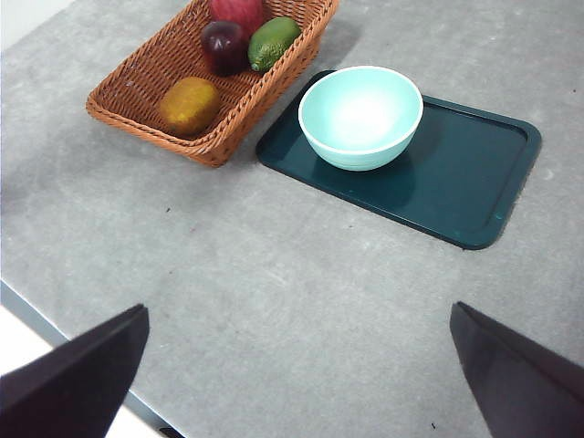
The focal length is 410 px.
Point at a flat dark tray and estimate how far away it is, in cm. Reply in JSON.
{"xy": [475, 173], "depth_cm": 40.4}
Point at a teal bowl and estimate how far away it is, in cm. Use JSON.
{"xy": [360, 116], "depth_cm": 45.2}
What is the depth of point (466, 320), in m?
0.111
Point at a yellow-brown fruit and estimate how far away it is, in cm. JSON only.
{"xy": [189, 105], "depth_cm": 45.0}
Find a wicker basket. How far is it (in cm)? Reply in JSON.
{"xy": [146, 64], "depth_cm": 51.0}
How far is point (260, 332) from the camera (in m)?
0.352
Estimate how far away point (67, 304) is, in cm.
39.6
